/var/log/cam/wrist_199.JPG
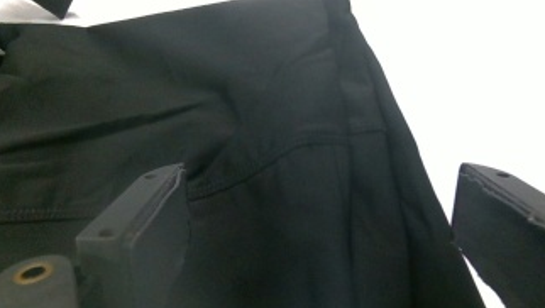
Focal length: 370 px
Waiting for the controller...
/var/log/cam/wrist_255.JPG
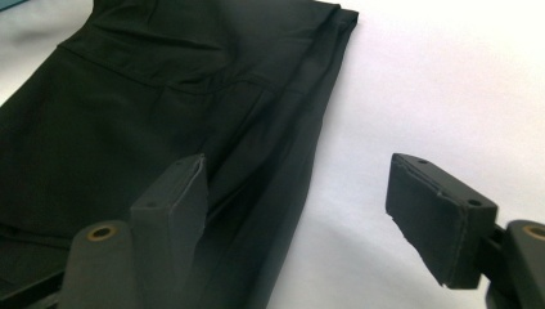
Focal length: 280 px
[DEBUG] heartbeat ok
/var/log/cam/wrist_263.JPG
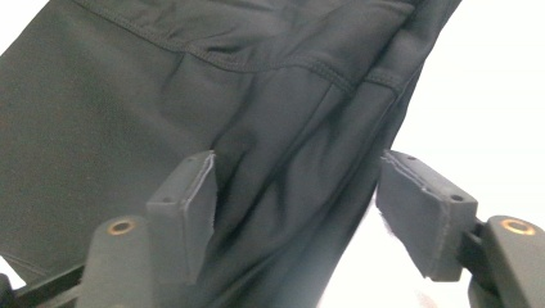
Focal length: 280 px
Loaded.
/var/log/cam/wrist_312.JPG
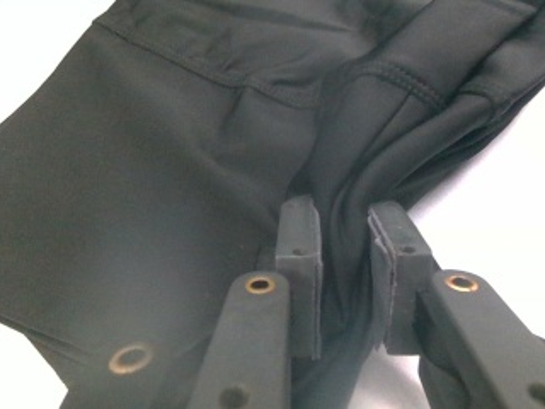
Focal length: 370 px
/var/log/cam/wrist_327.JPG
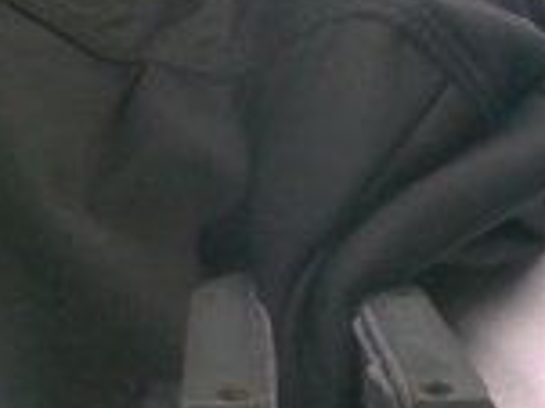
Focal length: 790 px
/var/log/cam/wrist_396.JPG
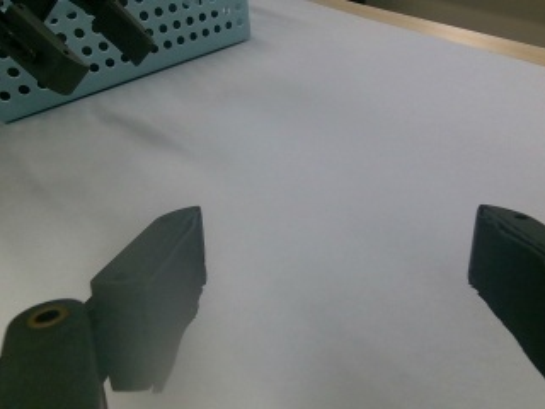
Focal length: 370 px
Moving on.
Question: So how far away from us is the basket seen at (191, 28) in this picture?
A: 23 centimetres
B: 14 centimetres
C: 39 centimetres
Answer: C

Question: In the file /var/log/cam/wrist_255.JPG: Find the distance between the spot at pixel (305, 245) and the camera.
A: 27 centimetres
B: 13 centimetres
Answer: B

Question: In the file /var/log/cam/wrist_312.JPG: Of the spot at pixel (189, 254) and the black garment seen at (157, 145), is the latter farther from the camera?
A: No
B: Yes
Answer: B

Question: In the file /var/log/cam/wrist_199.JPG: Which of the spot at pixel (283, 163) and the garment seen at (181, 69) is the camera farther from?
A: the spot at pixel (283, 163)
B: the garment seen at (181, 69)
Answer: B

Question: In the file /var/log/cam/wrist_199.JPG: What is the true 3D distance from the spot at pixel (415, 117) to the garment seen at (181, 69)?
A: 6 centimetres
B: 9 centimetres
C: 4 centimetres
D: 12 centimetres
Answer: D

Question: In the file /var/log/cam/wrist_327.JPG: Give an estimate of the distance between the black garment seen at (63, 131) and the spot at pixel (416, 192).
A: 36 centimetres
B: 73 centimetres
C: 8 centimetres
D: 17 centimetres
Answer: C

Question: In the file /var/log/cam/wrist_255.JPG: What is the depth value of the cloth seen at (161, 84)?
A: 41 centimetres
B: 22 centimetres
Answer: B

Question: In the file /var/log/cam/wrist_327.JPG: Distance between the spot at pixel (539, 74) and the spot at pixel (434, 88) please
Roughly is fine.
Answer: 2 centimetres

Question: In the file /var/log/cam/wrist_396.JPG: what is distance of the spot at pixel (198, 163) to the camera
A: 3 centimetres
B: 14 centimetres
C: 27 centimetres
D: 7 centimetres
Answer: C

